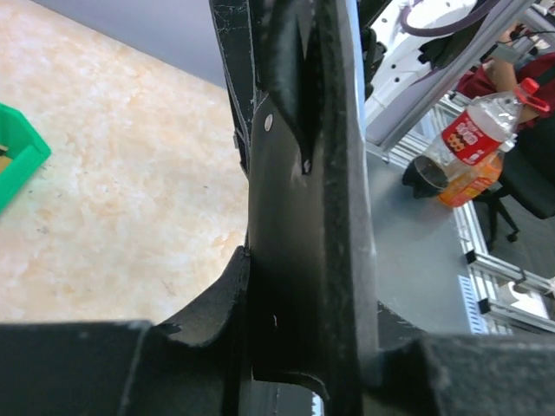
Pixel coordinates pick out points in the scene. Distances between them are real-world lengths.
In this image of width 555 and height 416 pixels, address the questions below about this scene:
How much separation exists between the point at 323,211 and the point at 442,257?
2.722 ft

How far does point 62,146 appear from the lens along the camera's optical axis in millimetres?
569

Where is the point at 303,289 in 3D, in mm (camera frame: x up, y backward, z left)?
(-20, -93, -7)

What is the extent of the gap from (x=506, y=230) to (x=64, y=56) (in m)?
2.898

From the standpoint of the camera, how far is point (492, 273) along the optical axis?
2.800ft

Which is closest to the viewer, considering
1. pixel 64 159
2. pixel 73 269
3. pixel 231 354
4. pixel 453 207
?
pixel 231 354

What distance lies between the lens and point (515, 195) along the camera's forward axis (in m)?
2.153

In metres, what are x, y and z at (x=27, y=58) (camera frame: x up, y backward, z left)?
(0.250, -0.632, 0.417)

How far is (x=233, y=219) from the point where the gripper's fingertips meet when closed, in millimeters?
489

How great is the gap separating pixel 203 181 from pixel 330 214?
1.955ft

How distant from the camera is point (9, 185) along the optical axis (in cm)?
46.2

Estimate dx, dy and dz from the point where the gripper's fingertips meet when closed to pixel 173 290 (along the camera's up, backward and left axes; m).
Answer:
(-0.094, -0.368, 0.147)

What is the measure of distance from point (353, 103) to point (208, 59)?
2.739 feet

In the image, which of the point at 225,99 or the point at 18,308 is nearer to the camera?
the point at 18,308

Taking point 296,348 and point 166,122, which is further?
point 166,122

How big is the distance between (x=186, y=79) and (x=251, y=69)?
64.1 centimetres

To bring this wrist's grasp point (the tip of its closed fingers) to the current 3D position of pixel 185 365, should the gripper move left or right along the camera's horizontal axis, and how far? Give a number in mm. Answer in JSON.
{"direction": "left", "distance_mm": 17}

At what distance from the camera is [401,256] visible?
755mm

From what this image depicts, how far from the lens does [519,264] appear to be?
2.477 m

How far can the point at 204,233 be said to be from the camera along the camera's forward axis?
0.591 meters

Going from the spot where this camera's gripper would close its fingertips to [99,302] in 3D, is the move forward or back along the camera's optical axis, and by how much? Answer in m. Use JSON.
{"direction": "forward", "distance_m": 0.318}

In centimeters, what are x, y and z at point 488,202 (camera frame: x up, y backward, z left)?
(3.9, -252.4, -145.9)

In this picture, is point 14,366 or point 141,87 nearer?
point 14,366

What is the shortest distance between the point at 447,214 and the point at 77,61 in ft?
2.861

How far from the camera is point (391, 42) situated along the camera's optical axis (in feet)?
1.271

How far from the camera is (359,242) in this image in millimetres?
67

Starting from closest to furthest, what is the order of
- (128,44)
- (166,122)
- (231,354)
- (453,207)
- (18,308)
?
1. (231,354)
2. (18,308)
3. (166,122)
4. (128,44)
5. (453,207)
